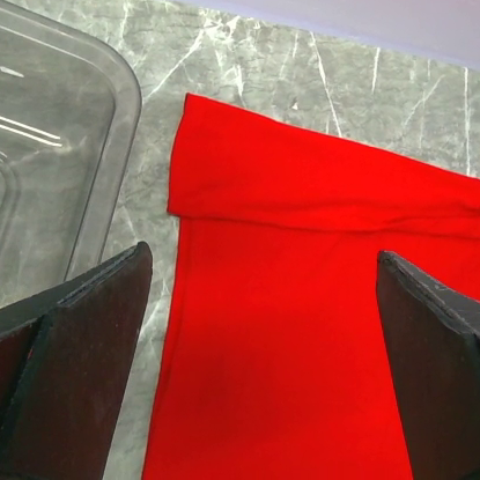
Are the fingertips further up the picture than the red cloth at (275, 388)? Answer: Yes.
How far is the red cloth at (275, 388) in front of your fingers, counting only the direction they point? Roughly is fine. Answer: Projected onto the approach axis, the distance from the fingertips to the red cloth comes to 4cm.
